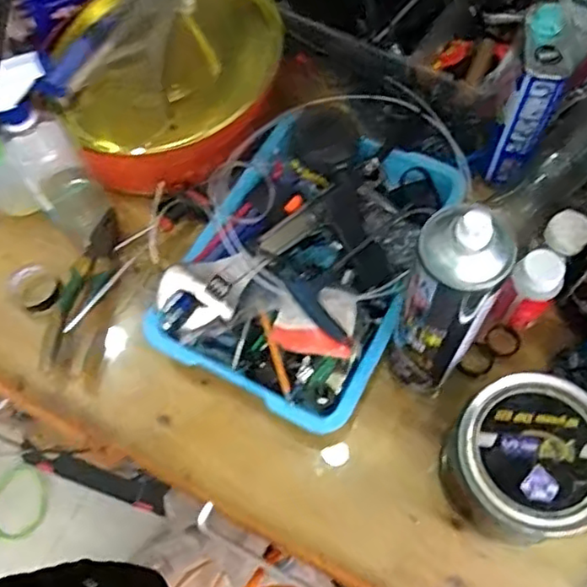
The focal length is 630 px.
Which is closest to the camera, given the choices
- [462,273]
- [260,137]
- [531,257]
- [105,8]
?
[462,273]

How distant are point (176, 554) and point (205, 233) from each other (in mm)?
824

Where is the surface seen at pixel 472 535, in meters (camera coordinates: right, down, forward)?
(0.159, 0.214, 0.553)

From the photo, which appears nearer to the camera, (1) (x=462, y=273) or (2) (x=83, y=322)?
(1) (x=462, y=273)

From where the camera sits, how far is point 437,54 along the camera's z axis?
2.496 feet

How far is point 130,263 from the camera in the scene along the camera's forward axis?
670mm

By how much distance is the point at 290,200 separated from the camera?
2.181 ft

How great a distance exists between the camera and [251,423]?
0.627 meters

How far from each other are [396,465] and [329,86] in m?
0.470

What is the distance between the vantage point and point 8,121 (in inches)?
22.44

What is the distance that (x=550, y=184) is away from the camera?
25.41 inches

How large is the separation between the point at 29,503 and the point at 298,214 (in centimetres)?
104.8

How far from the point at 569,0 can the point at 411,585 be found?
616 mm

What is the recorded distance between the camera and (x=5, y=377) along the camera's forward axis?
65.3 centimetres

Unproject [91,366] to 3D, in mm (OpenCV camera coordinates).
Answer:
(-206, 74, 638)

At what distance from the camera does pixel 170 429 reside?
627 mm

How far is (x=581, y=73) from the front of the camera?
0.710 metres

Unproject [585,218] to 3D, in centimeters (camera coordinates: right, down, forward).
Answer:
(28.4, -7.3, 60.8)

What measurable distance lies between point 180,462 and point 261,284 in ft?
0.639

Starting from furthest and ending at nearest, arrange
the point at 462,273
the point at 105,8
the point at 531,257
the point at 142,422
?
the point at 105,8 → the point at 142,422 → the point at 531,257 → the point at 462,273

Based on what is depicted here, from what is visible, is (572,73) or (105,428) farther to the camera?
(572,73)

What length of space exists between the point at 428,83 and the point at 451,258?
406mm
